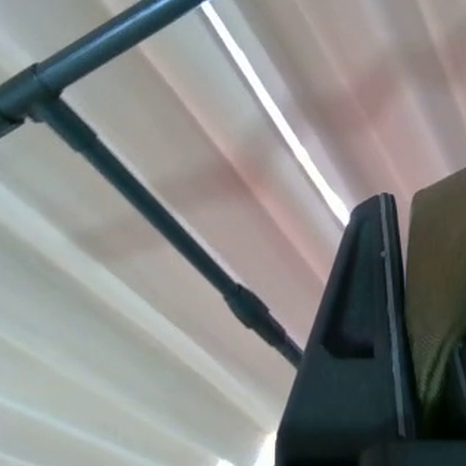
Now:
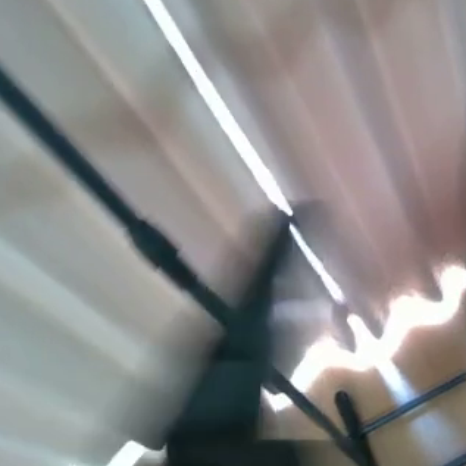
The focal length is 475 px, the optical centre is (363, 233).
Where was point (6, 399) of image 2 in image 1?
[125, 418]
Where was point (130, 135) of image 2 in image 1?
[229, 191]
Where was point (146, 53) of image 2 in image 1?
[243, 119]
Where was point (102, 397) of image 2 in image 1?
[204, 421]
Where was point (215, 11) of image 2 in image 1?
[304, 78]
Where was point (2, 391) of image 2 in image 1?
[121, 412]
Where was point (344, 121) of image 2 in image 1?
[427, 169]
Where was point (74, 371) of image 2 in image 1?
[180, 396]
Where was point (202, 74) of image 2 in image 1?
[292, 134]
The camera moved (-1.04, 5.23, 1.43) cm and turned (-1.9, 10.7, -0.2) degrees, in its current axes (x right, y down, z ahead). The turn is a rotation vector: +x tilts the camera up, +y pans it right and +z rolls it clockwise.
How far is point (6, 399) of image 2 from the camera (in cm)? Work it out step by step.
Same point in image 1: (125, 418)
Lens distortion: too large to triangulate
Depth by eye: about 100.8 cm
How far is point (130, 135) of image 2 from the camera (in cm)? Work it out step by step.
Same point in image 1: (229, 191)
Lens distortion: small
With the camera's turn undone = (229, 191) rotated by (1.9, -10.7, 0.2) degrees = (126, 171)
Disparity in y = 171 - 135 = 36 px
Pixels from centre = 171 - 233 = -62 px
Depth = (focal length * move down - pixels from centre * move ahead) / disparity = (475 * 5.23 - (-62) * 1.43) / 36 = (2484.25 - (-88.66)) / 36 = 2572.91 / 36 = 71.5 cm
